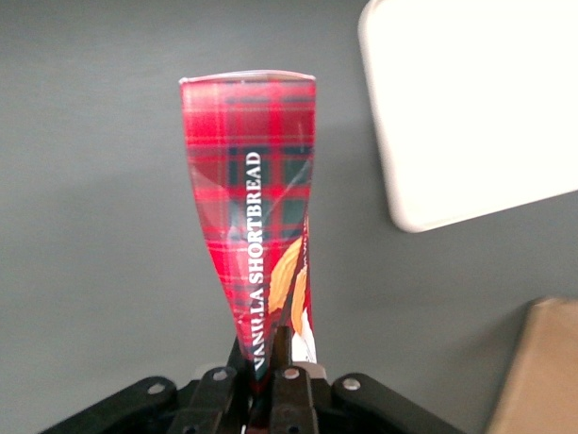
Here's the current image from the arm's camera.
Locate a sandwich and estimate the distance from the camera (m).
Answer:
I don't see any sandwich in this image.
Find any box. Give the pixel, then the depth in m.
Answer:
[257, 219], 0.104 m
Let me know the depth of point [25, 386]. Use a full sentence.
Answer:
Relative to the camera, point [25, 386] sits at a depth of 0.425 m.
